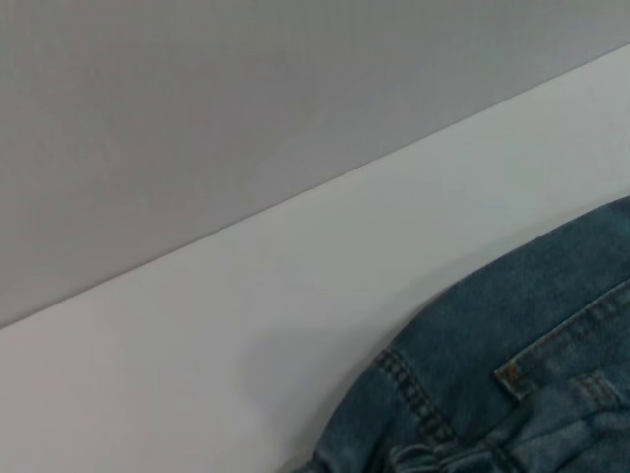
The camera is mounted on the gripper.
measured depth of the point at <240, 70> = 25.7 centimetres
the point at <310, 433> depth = 26.7 centimetres
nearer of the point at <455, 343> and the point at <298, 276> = the point at <455, 343>
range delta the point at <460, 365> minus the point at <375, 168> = -8.9 centimetres
